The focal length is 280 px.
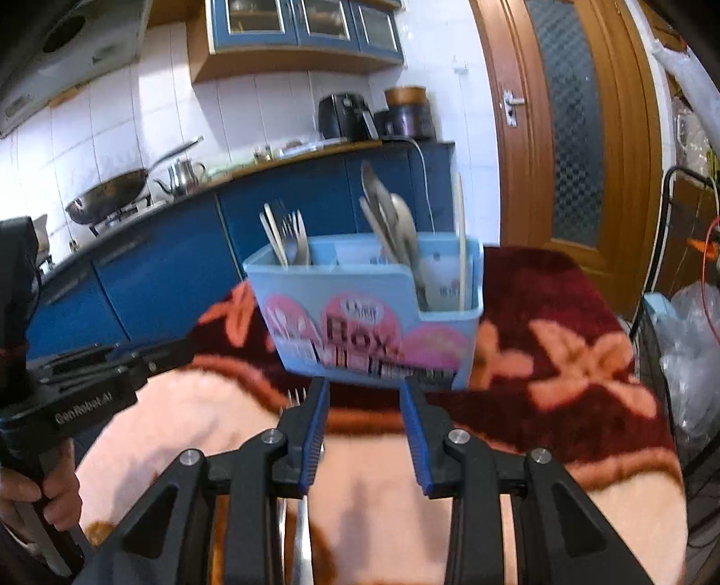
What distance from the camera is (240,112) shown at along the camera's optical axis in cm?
101.3

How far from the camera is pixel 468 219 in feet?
4.896

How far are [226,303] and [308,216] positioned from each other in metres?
0.525

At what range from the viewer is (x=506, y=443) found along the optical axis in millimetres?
156

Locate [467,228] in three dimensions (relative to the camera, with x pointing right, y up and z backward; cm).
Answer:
(62.2, 38.2, -152.4)

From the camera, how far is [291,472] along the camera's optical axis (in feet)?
0.212

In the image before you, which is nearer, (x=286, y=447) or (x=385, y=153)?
(x=286, y=447)

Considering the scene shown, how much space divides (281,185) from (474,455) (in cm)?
83.9

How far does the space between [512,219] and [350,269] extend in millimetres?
1327

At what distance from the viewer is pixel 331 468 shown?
166mm

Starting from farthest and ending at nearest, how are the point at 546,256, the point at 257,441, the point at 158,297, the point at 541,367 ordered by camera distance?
1. the point at 158,297
2. the point at 546,256
3. the point at 541,367
4. the point at 257,441

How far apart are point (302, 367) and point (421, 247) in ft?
0.502

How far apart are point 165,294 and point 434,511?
2.460ft

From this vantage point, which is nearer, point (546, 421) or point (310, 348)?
point (546, 421)

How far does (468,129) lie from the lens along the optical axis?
1.219 metres

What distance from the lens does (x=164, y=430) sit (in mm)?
205

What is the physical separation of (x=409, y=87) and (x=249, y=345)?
141.6cm

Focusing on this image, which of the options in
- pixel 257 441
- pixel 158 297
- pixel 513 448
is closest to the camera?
pixel 257 441

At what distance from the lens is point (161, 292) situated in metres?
0.601

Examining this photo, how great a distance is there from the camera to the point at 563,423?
153mm

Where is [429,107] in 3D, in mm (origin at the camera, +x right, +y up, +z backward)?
(361, 992, -1225)

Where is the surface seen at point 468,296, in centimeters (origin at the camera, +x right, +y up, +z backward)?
(8.8, -0.3, -21.7)

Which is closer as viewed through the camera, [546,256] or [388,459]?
[388,459]
